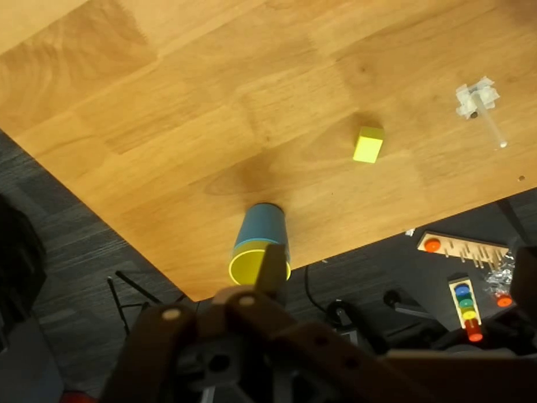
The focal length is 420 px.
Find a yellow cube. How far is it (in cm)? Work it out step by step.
Location: (372, 134)
Edge pixels: (364, 161), (373, 127)
Size in the image = sqrt((373 - 364)^2 + (161 - 127)^2) = 35 px
True size: about 4.2 cm
Depth = focal length * true size / size in the image = 420 * 4.2 / 35 = 50.4 cm
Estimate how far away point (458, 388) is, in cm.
8.6
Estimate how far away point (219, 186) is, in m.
0.582
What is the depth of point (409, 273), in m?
1.074
